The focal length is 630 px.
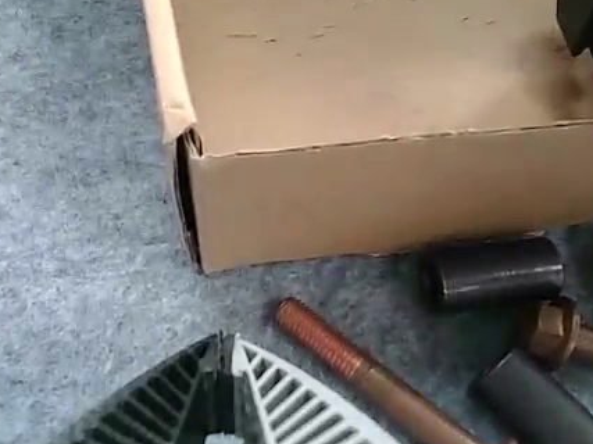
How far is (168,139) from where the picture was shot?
0.12m

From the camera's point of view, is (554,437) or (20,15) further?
(20,15)

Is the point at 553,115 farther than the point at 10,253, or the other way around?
the point at 553,115

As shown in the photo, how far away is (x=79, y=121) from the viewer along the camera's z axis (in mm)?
200

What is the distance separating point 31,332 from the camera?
0.17 m

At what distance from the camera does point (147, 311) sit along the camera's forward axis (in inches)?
6.78

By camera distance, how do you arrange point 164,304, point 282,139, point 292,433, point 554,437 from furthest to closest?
point 282,139, point 164,304, point 554,437, point 292,433

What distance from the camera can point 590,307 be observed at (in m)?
0.18

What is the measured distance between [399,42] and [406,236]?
0.08 m

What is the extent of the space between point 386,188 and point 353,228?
21 millimetres

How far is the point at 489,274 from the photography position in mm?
169

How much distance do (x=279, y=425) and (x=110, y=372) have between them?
0.266 ft

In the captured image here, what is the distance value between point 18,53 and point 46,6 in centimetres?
2.3

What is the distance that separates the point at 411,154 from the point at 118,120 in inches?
4.21

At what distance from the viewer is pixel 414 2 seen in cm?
22.8

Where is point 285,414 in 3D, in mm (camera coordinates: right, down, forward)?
(-2, 31, 100)

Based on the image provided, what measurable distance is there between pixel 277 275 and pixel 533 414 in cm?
7.5

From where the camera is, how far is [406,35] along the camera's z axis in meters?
0.22

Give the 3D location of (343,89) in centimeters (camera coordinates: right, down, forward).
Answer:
(1.5, -4.3, 20.8)

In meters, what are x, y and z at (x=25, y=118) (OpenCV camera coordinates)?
(-0.087, -0.033, 0.199)

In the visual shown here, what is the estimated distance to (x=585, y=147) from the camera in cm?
14.8

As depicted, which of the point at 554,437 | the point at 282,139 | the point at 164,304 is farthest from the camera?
the point at 282,139
